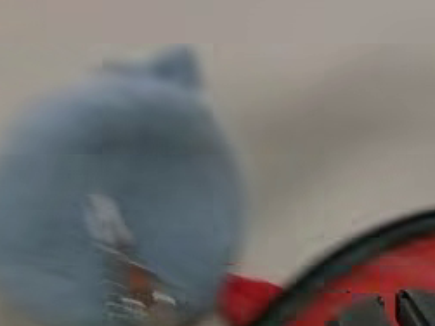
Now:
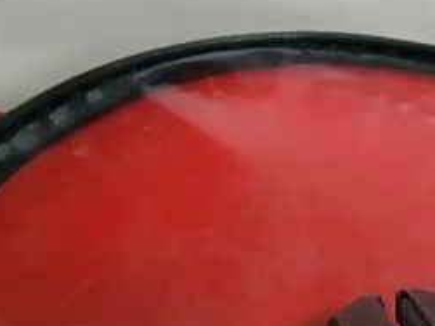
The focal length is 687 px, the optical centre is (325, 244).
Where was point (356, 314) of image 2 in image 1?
on the gripper
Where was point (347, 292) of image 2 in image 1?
out of view
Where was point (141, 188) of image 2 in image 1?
out of view
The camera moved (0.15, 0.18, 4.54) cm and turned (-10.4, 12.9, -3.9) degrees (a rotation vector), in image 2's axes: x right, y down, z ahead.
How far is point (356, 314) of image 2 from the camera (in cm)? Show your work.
In image 1: it moves with the camera, so can't triangulate
Depth ≈ 8.7 cm
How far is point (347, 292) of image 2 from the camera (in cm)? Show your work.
In image 1: out of view, so can't triangulate
Depth ≈ 11.7 cm
